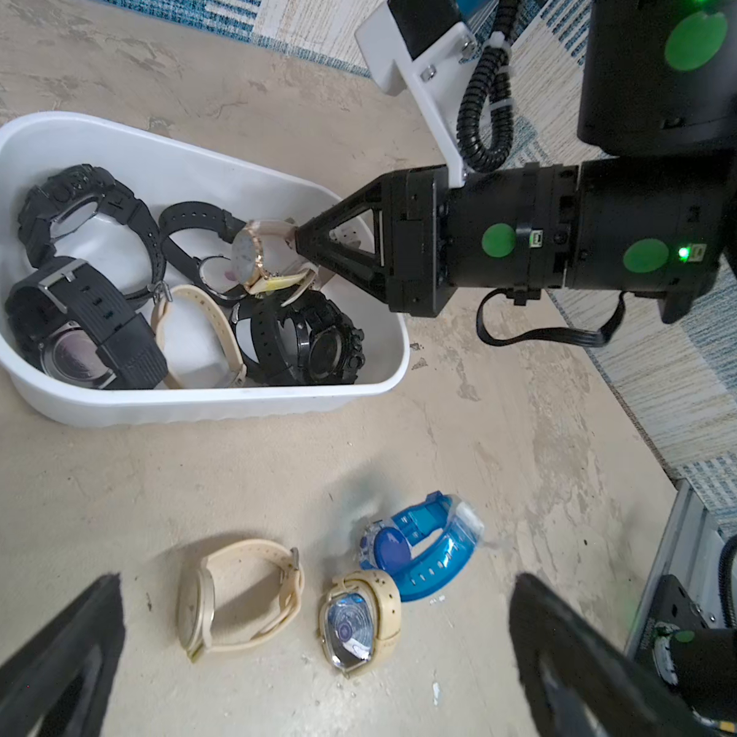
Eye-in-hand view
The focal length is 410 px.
Input: From the hand camera, give the cream watch at pixel (x=239, y=595)'s vertical offset from the gripper centerline. (in cm)
Output: 11.9 down
Input: Which way is the small beige watch at pixel (x=359, y=621), left or right of the gripper jaws?
Output: right
Input: Test item: indicate whether the rose-gold watch at pixel (x=254, y=257) is located left or right of the gripper.
Output: left
Input: Advance the TCP 10 cm along its approach direction: would it remain short of the small beige watch at pixel (x=359, y=621)?
Output: no
Input: How far must the arm move sideways so the gripper is aligned with the white storage box at pixel (x=196, y=403), in cm?
Output: 5.7 to the left
Input: Is the gripper more to the left than the cream watch at pixel (x=239, y=595) is?
Output: no
Input: fingertips to the white storage box at pixel (x=196, y=403), forward component along the gripper's pointing direction only, in cm? Leave out the unit.
Output: 9.9
Input: How far ahead, along the approach direction, is the rose-gold watch at pixel (x=254, y=257) from the gripper fingers, in cm? Leave out the unit.
Output: 19.1
